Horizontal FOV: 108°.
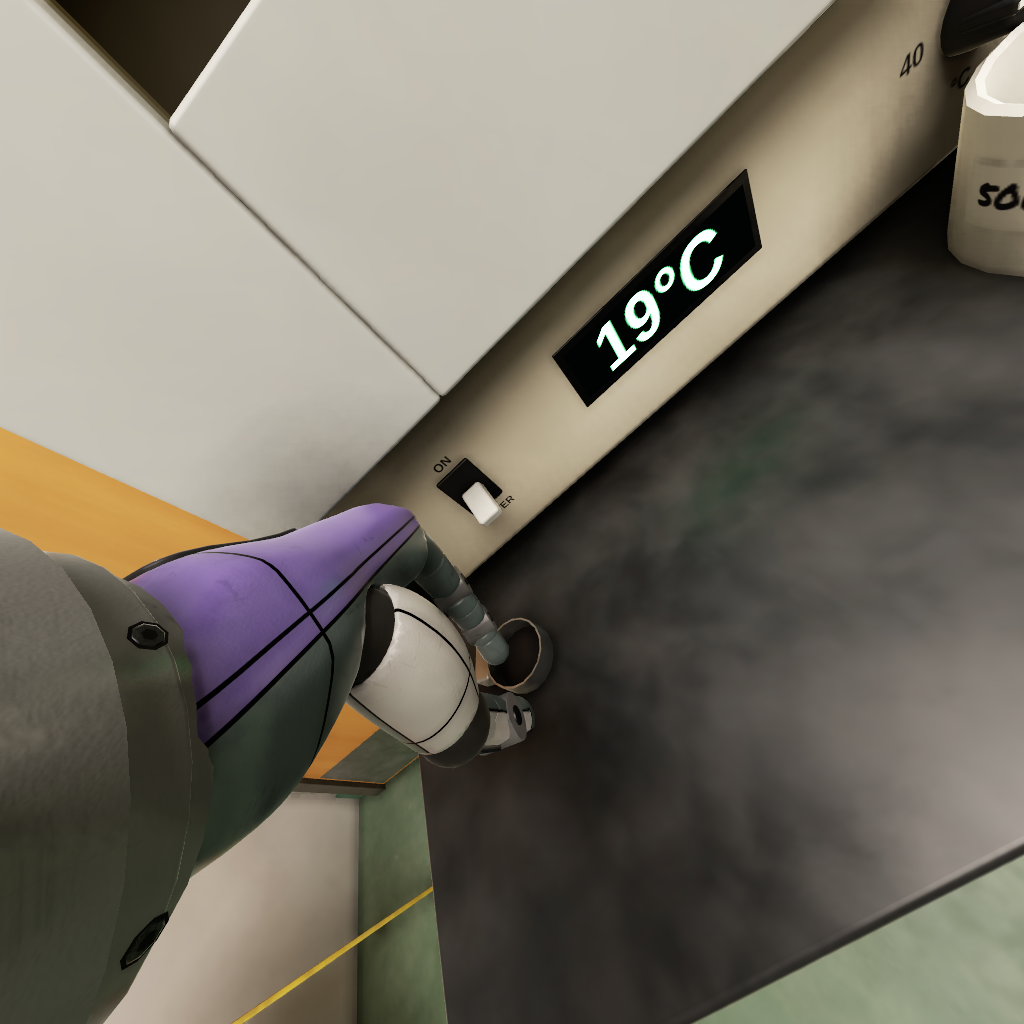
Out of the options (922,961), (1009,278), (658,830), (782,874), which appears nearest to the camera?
(782,874)

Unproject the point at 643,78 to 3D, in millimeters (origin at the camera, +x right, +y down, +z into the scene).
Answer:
(40, -132, 112)

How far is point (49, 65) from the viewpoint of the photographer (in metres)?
0.080

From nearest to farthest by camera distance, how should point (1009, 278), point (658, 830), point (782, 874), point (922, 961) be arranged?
point (782, 874) < point (658, 830) < point (1009, 278) < point (922, 961)

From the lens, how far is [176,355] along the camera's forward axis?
0.113 m

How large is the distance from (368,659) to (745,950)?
0.143 m

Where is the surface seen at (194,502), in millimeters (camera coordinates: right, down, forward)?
(-120, -4, 138)

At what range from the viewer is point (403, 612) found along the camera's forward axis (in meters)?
0.086

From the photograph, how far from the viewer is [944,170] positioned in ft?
0.681

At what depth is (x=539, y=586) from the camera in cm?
23.0

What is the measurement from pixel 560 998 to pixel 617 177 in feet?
0.926

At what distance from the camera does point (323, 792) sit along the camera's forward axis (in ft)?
3.955

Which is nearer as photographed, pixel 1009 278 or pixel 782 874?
pixel 782 874

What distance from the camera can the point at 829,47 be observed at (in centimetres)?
15.3

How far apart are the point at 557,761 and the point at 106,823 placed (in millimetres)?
172

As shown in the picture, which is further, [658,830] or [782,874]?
[658,830]

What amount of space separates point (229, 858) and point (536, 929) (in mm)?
1420

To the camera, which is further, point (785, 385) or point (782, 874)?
point (785, 385)

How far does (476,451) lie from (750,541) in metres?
0.142

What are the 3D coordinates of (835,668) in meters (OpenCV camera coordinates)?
(0.113, 0.055, 0.128)

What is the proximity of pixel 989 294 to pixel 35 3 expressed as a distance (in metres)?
0.319

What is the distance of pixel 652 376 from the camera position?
0.214 m

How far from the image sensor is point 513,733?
0.129 metres
